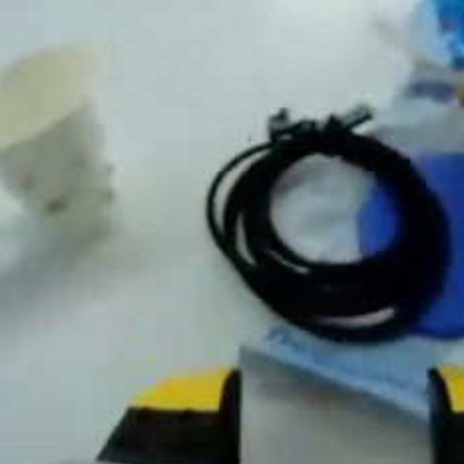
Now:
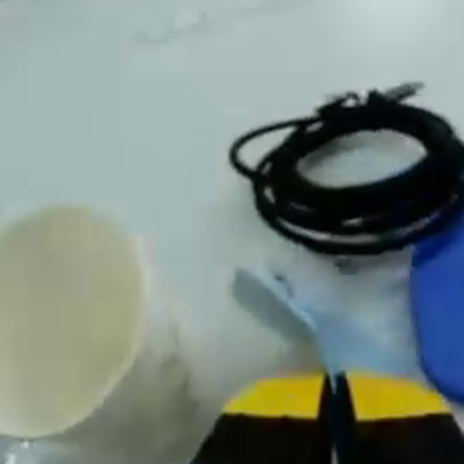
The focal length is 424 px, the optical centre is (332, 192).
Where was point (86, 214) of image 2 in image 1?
[69, 52]
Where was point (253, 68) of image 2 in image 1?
[177, 9]
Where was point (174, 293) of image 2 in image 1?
[111, 146]
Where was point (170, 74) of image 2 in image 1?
[111, 15]
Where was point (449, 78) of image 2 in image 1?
[328, 15]
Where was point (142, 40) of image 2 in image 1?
out of view
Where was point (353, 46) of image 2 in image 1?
out of view
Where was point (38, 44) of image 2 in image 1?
out of view
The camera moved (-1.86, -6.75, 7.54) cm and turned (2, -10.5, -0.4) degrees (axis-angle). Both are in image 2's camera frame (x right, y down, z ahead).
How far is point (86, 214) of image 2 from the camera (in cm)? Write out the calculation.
In image 1: (69, 52)
Lens distortion: too large to triangulate
Estimated depth ≈ 11.2 cm
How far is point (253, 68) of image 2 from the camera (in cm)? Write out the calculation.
In image 1: (177, 9)
Lens distortion: too large to triangulate
Estimated depth ≈ 30.4 cm
